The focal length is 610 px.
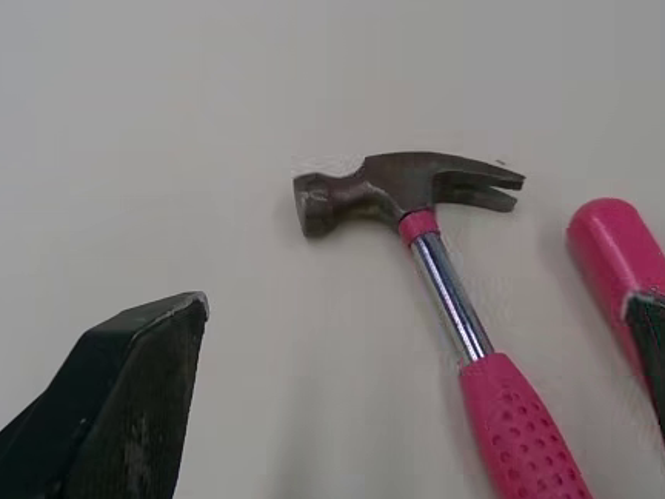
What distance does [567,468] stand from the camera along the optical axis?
14.4cm

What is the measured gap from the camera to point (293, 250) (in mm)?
213

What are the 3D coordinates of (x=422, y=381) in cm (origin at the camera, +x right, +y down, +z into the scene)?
(2.8, 4.0, 18.4)

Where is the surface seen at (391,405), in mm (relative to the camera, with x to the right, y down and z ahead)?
(18, 47, 180)

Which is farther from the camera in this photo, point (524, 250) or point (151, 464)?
point (524, 250)

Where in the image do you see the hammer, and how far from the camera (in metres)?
(474, 331), 0.173 metres

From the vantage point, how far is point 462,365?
0.562 feet

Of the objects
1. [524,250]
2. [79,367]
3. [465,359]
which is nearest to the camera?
[79,367]

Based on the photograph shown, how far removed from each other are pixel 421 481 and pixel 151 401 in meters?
0.112

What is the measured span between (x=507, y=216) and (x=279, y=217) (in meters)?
0.082

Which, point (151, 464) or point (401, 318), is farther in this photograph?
point (401, 318)

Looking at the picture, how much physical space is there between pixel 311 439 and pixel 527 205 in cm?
11.3

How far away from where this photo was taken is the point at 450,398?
180 mm

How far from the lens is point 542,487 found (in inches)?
5.58

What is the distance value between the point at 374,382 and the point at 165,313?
0.357ft

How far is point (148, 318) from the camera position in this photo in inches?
3.29

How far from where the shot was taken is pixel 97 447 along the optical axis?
0.062 metres

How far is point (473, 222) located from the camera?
0.215 meters
